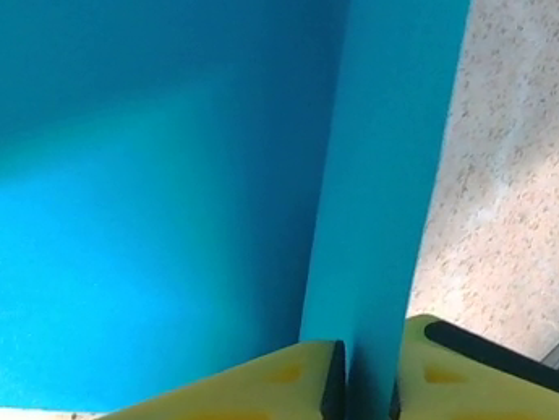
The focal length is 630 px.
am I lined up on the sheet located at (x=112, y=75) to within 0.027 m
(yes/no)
no
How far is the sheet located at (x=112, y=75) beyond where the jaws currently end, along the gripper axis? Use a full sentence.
The remaining forward travel before the fingers are even with the sheet located at (x=112, y=75) is 3.2 cm.
